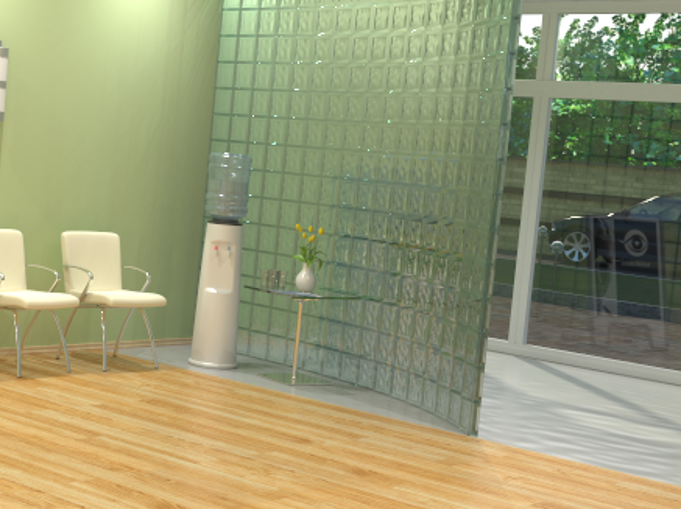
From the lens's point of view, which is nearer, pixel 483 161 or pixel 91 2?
pixel 483 161

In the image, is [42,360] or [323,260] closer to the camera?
[42,360]

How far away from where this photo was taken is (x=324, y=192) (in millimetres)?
9848

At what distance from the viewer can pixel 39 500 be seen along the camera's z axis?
564cm

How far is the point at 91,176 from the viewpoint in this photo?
31.9ft

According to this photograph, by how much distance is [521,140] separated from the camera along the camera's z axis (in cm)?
1208

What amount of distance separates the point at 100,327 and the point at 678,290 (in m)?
4.56

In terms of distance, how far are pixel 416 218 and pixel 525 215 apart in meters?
3.19

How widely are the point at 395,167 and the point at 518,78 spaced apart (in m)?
3.19

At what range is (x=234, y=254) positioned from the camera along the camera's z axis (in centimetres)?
964

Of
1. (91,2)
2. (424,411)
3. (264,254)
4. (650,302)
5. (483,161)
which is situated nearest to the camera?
(483,161)

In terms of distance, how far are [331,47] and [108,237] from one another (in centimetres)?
207

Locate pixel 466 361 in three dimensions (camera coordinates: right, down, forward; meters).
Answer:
(0.73, 0.63, 8.24)

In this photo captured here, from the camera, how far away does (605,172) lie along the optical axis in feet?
38.1

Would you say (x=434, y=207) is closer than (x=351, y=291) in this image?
Yes

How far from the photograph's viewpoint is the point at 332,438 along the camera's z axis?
7624 millimetres

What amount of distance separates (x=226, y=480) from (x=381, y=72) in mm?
3900

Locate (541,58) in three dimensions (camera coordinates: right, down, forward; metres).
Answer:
(1.67, -1.65, 11.94)

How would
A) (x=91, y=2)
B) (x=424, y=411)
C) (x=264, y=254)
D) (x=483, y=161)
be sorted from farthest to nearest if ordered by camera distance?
(x=264, y=254)
(x=91, y=2)
(x=424, y=411)
(x=483, y=161)

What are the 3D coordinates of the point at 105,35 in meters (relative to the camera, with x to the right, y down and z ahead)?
(-1.66, -1.56, 9.68)

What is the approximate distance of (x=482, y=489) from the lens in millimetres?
6768

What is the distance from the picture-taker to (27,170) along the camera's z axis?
9257 millimetres

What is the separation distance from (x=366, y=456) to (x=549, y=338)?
496 cm
